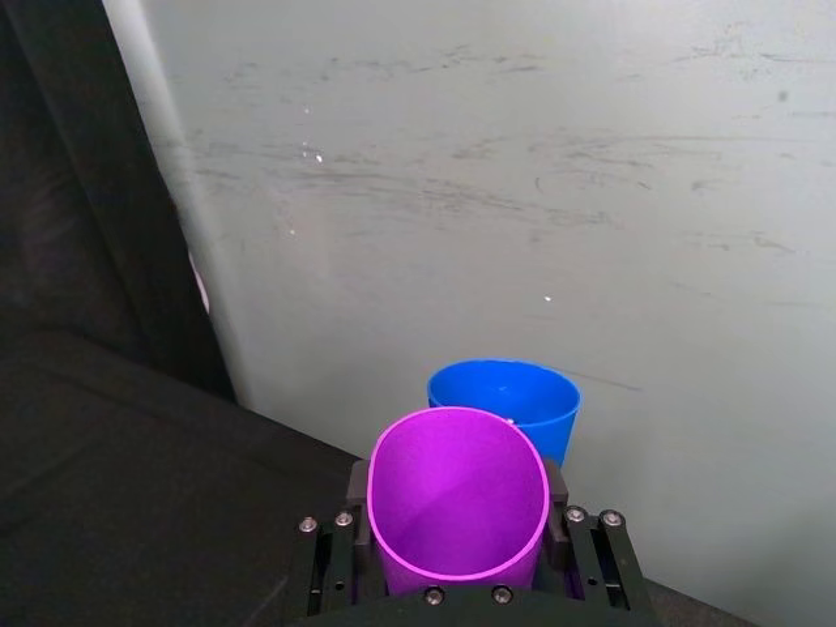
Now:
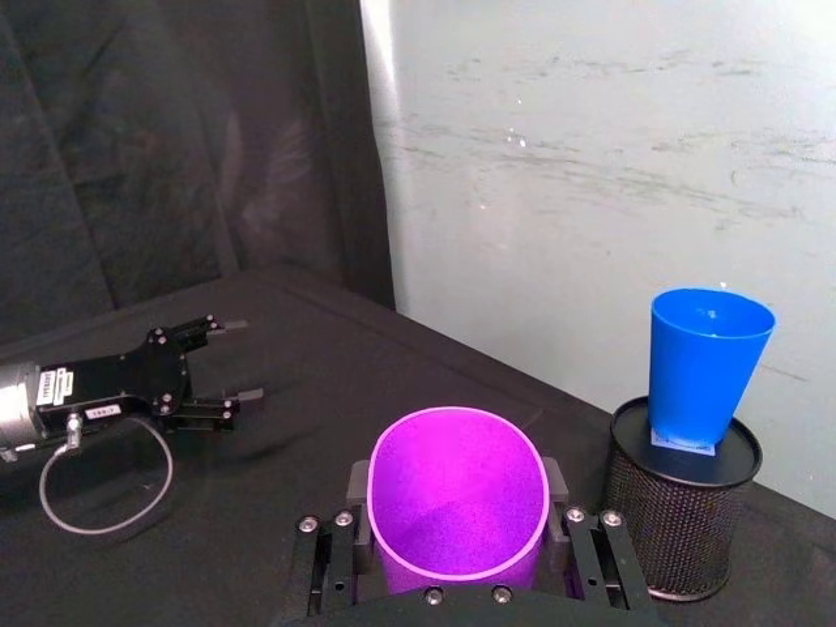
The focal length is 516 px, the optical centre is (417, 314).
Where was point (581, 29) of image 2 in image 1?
[356, 24]
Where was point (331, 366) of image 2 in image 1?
[80, 484]
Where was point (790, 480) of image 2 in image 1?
[640, 488]
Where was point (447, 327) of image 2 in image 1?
[283, 366]
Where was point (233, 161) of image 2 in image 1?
out of view
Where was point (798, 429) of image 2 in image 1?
[640, 438]
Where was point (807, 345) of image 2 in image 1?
[635, 354]
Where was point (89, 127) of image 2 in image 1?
out of view
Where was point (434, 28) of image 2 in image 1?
[198, 28]
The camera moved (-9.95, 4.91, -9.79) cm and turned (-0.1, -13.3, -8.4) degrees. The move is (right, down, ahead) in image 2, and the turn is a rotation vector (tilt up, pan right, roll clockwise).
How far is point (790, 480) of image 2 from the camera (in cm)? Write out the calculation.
In image 1: (640, 488)
Lens distortion: small
With the camera's turn undone = (640, 488) rotated by (0.1, 13.3, 8.4) degrees = (767, 555)
Shift in y = 555 - 480 = 75 px
Pixels from centre = 555 - 314 = 241 px
Depth = (focal length × move down - pixels from centre × move ahead) / shift = (516 × 4.91 - 241 × (-9.79)) / 75 = (2533.56 - (-2359.39)) / 75 = 4892.95 / 75 = 65.2 cm
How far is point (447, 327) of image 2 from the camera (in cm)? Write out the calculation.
In image 1: (283, 366)
Lens distortion: small
With the camera's turn undone = (283, 366) rotated by (0.1, 13.3, 8.4) degrees = (399, 353)
Shift in x = 399 - 447 = -48 px
Pixels from centre = 399 - 417 = -18 px
Depth = (focal length × move right - pixels from centre × move ahead) / shift = (516 × (-9.95) - (-18) × (-9.79)) / (-48) = (-5134.2 - 176.22) / (-48) = -5310.42 / (-48) = 110.6 cm
